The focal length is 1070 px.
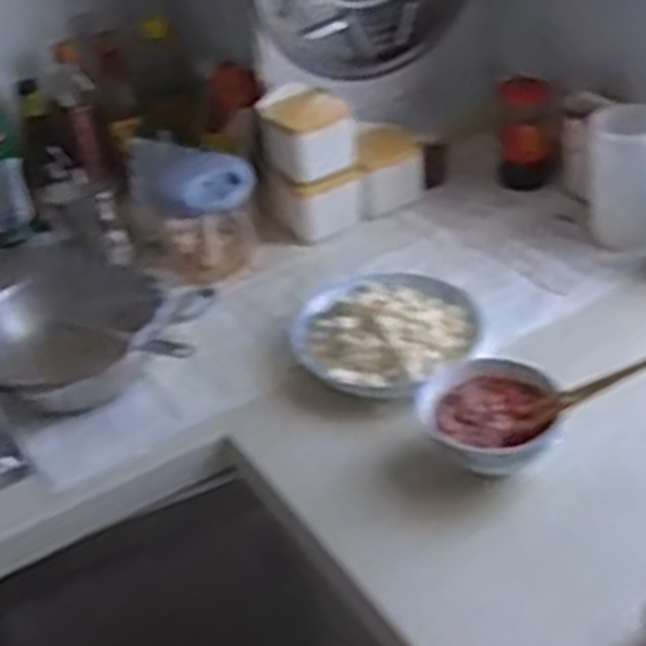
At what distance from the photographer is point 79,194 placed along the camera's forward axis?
4.141 feet

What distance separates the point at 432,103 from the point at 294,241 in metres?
0.279

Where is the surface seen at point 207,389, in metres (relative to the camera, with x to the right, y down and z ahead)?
(-0.120, 0.066, 1.115)

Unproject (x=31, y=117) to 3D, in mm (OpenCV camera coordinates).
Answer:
(-385, -271, 1376)

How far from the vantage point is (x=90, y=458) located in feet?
3.475

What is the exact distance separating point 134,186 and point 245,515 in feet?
1.428

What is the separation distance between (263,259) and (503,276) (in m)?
0.301

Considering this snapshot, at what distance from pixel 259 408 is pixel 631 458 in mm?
357

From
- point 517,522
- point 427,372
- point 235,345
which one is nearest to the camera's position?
point 517,522

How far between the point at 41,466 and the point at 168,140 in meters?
0.476

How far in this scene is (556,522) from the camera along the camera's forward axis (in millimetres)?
963

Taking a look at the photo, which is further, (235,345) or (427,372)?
(235,345)

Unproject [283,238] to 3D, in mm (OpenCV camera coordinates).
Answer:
(-51, -109, 1351)

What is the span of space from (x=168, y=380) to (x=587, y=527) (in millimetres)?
447

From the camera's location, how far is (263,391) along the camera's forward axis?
1072 mm

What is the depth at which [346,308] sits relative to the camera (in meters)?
1.123

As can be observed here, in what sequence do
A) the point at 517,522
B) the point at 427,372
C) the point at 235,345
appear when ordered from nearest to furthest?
1. the point at 517,522
2. the point at 427,372
3. the point at 235,345

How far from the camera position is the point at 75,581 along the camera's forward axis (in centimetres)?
120.1

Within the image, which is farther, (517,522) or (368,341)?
(368,341)

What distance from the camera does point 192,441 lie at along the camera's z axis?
41.54 inches

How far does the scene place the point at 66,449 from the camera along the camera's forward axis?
1.073 meters

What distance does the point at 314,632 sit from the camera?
51.70 inches

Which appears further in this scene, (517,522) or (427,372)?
(427,372)
